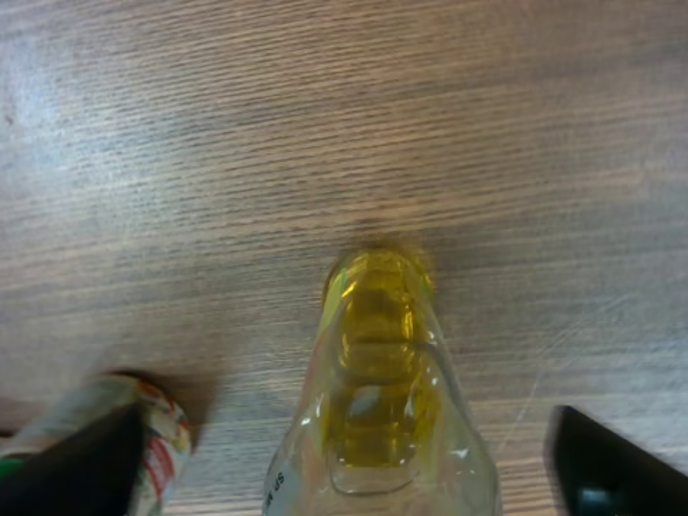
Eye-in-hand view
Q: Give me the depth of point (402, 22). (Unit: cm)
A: 17.3 centimeters
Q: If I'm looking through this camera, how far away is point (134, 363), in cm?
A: 21.9 centimeters
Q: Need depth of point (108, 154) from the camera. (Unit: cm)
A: 19.4 centimeters
